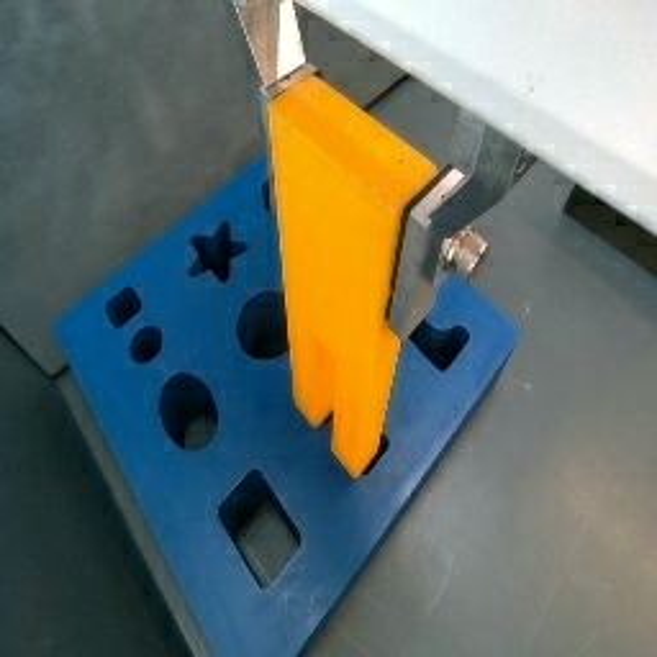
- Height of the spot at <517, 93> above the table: 0.233 m.
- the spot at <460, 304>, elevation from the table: 0.049 m.
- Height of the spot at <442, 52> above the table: 0.233 m.
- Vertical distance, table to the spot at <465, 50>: 0.234 m.
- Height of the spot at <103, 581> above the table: 0.033 m.
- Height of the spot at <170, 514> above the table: 0.048 m.
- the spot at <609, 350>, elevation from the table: 0.000 m.
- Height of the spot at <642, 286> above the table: 0.000 m.
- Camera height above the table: 0.274 m.
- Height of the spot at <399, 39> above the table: 0.232 m.
